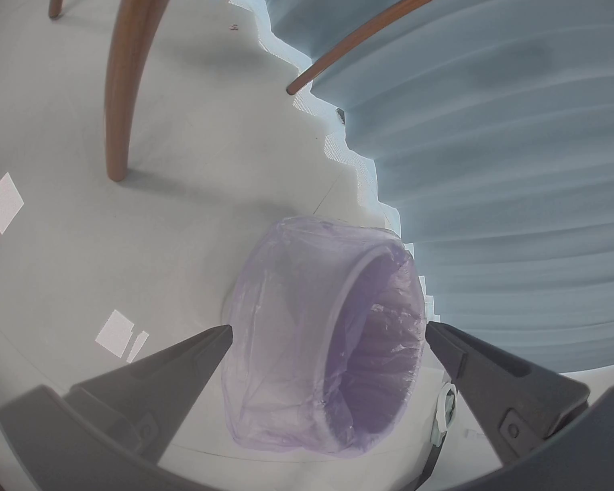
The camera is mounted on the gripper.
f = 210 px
In the comparison between the point at (478, 271) and the point at (223, 65), the closer to the camera is the point at (223, 65).
In the comparison between the point at (147, 181) and the point at (221, 295), the closer to the camera is the point at (147, 181).
In the comparison between the point at (444, 295) and the point at (169, 147), the closer to the camera is the point at (169, 147).
The estimated depth of the point at (452, 249) from the camera is 65cm.
Measured point to point, the point at (452, 249) and the point at (147, 181) are 87cm apart.
